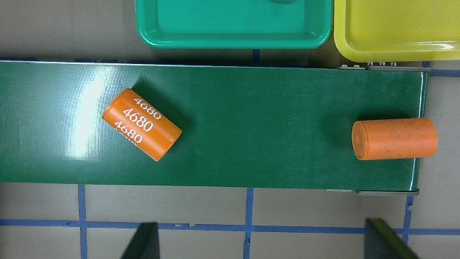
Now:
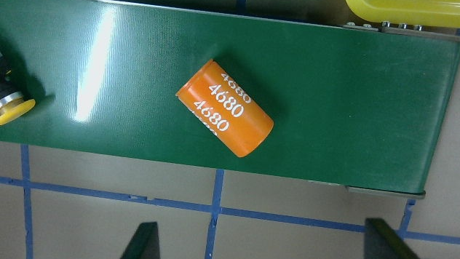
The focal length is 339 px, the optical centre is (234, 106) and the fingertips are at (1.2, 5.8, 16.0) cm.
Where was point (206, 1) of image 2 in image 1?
[228, 57]
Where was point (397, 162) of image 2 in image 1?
[391, 166]
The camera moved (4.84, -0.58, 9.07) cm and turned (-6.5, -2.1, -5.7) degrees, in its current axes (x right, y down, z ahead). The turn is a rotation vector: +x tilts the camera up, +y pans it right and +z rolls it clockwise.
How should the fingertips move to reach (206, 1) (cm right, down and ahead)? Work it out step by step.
Match in image 1: (228, 57)
Lens distortion: small
Corrected for the turn = (228, 57) rotated by (6.5, 2.1, 5.7) degrees = (247, 17)
Parallax in x = 247 - 206 = 41 px
Pixels from centre = 247 - 234 = 13 px
Depth = (focal length * move right - pixels from centre * move ahead) / parallax = (339 * 4.84 - 13 * 9.07) / 41 = (1640.76 - 117.91) / 41 = 1522.85 / 41 = 37.1 cm
Right of the camera = (x - centre x) * depth / focal length = (206 - 234) * 37.1 / 339 = -3.1 cm
Down from the camera = (y - centre y) * depth / focal length = (1 - 106) * 37.1 / 339 = -11.5 cm
From the fingertips = (right, down, depth) - fingertips = (-3.1, -11.5, 37.1) - (1.2, 5.8, 16.0) = (-4.3, -17.3, 21.1) cm
Would closing now pinch that exact spot? no
